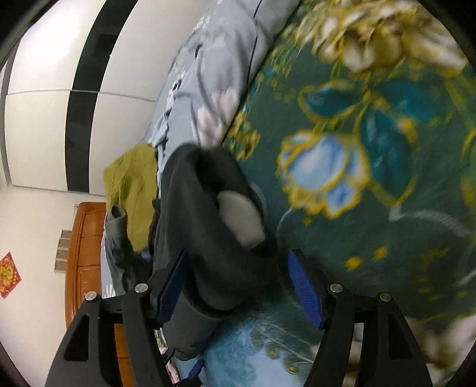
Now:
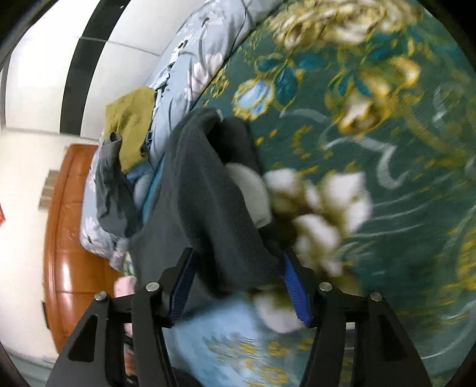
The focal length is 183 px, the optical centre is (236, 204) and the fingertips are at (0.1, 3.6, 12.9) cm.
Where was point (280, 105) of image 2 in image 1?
[386, 194]
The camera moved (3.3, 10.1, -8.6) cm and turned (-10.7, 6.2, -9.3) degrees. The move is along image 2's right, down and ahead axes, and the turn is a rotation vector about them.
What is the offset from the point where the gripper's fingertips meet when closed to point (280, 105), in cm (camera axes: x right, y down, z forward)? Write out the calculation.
Match in image 1: (386, 194)
Lens distortion: too large to triangulate
Estimated depth ≈ 17.6 cm
Right of the camera ≈ 4.8 cm
Down from the camera ≈ -10.9 cm
From the fingertips = (right, down, depth) - fingertips = (4.8, -10.9, 17.6) - (0.1, 3.6, 12.9) = (4.7, -14.5, 4.7) cm
Would the fingertips close on that exact spot? no
